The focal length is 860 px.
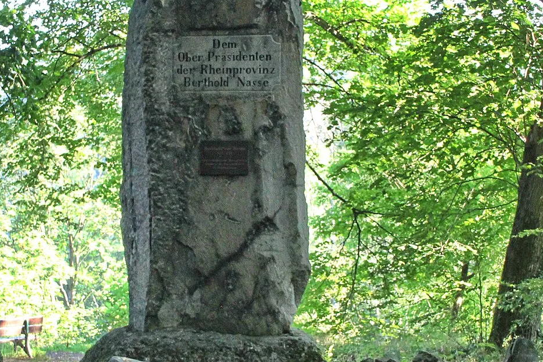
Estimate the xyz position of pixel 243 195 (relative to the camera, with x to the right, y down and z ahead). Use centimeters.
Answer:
(-21, 11, 644)

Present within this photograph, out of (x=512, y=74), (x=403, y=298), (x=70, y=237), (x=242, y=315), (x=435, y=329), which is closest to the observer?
(x=242, y=315)

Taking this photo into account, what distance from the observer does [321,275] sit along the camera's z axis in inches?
515

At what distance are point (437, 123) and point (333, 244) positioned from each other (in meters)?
6.52

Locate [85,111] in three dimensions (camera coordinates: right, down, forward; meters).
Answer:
(-3.61, -1.34, 16.56)

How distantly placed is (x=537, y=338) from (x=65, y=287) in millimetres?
27239

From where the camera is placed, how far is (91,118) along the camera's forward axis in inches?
622

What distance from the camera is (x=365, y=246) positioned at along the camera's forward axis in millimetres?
11914

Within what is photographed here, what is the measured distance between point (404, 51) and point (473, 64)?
309 centimetres

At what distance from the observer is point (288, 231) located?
6.54 metres

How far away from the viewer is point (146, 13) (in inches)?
255

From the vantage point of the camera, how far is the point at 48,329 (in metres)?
26.0

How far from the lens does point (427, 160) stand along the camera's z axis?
11346mm

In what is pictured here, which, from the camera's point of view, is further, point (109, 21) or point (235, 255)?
point (109, 21)

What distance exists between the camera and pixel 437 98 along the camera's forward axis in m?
9.85

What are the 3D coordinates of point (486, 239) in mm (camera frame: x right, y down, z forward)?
(3132, 856, 12599)

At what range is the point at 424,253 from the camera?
1120 centimetres

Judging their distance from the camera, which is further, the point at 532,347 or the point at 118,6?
the point at 118,6

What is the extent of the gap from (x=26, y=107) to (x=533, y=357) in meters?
7.28

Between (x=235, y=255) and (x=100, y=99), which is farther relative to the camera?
(x=100, y=99)

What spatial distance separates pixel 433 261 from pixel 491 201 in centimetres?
234

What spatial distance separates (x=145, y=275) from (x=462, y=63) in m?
5.53

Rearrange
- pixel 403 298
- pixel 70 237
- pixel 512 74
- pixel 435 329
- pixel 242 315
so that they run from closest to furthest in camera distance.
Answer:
1. pixel 242 315
2. pixel 512 74
3. pixel 435 329
4. pixel 403 298
5. pixel 70 237
